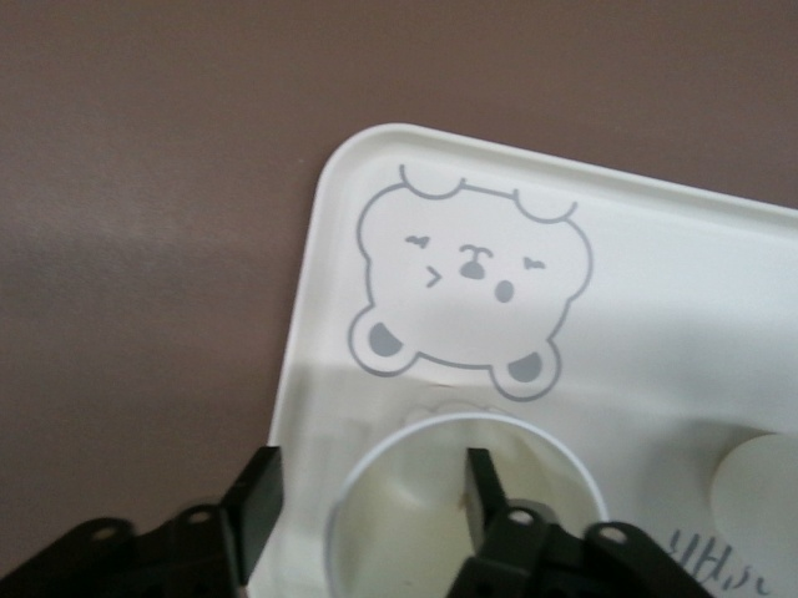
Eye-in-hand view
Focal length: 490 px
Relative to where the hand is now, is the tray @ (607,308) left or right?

Right, I think.

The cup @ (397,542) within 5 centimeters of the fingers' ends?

Yes

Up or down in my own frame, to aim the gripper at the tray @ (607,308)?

It's up in the gripper's frame.

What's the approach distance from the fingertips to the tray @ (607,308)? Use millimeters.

Around 53 millimeters forward.

